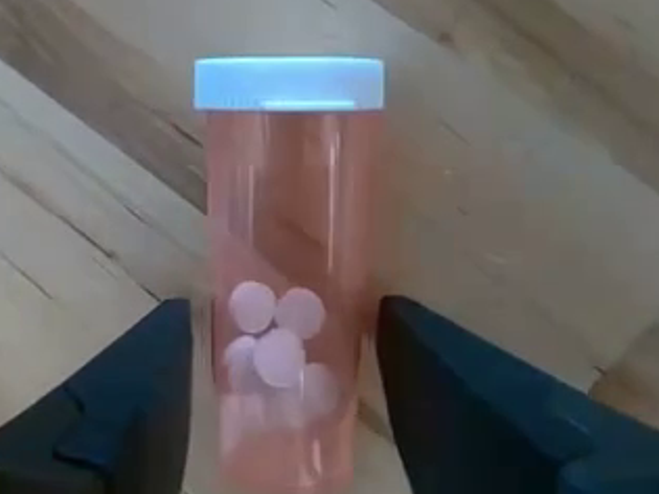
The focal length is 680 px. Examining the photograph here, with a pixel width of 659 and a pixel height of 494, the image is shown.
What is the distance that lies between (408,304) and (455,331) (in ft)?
0.04

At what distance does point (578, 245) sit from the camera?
10.7 centimetres

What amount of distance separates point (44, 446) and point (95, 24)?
0.255 feet

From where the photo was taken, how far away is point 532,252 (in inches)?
4.26

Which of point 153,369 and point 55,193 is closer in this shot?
point 153,369

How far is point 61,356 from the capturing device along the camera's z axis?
0.402ft

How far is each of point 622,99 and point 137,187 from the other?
0.252ft

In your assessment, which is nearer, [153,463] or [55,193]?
[153,463]

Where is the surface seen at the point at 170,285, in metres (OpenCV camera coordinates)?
(-0.028, 0.007, 0.117)

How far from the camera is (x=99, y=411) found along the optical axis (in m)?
0.07

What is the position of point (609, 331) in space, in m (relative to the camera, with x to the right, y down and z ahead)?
(0.041, 0.012, 0.109)

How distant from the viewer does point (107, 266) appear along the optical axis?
118mm

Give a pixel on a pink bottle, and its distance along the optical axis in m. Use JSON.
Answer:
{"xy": [283, 281], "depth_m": 0.101}

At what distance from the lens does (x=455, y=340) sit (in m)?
0.09

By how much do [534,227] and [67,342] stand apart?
0.272 ft

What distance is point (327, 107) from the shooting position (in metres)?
0.09

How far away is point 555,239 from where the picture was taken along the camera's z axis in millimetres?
107

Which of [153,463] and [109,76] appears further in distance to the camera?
[109,76]
